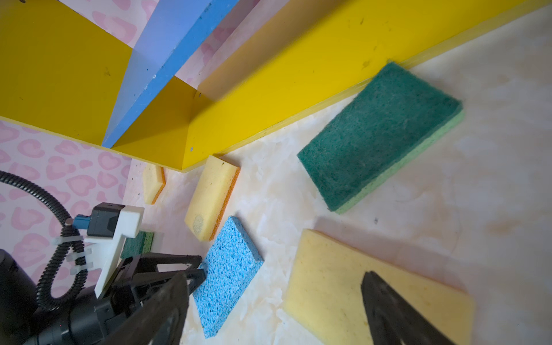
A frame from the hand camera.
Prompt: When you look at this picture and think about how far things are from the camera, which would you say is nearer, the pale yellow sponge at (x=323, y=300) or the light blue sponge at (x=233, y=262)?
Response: pale yellow sponge

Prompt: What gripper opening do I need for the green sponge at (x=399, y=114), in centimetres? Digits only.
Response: 6.9

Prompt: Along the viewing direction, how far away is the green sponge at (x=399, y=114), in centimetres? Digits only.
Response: 15.1

